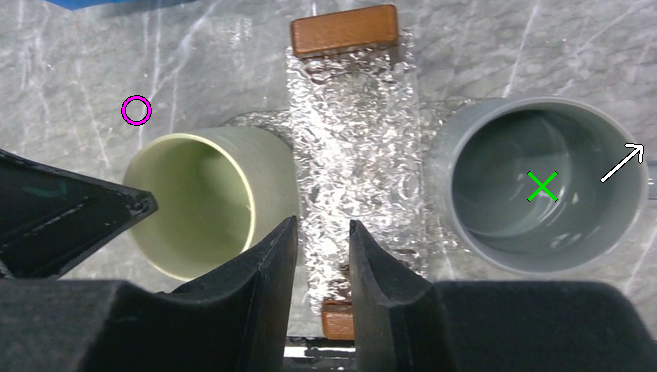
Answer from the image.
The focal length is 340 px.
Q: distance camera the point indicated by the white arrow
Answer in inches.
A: 9.0
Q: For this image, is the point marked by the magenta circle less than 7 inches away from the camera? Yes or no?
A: No.
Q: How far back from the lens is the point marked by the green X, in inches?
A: 9.6
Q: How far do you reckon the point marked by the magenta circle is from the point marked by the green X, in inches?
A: 13.4
